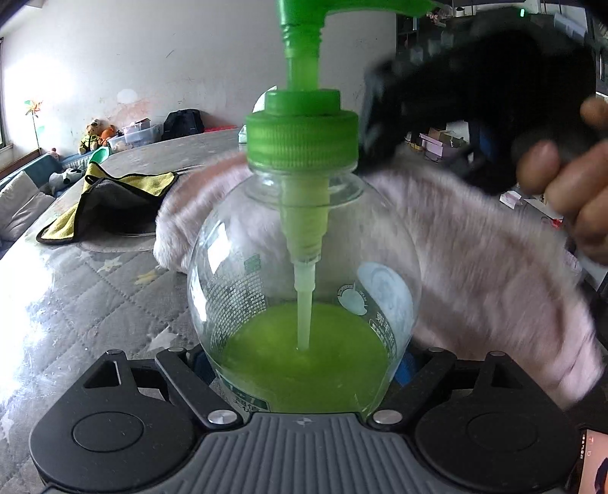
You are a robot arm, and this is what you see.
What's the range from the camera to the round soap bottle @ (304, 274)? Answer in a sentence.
Looking through the camera, the round soap bottle @ (304, 274) is about 0.081 metres away.
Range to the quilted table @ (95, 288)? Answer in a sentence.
Looking through the camera, the quilted table @ (95, 288) is about 0.200 metres away.
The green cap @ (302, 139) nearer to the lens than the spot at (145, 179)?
yes
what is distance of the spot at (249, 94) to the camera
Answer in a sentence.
The estimated depth of the spot at (249, 94) from the camera is 2.067 metres.
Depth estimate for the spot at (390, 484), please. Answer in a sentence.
The distance between the camera and the spot at (390, 484) comes out to 0.038 metres.
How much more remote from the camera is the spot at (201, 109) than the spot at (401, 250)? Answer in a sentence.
The range offset of the spot at (201, 109) beyond the spot at (401, 250) is 1.949 metres.
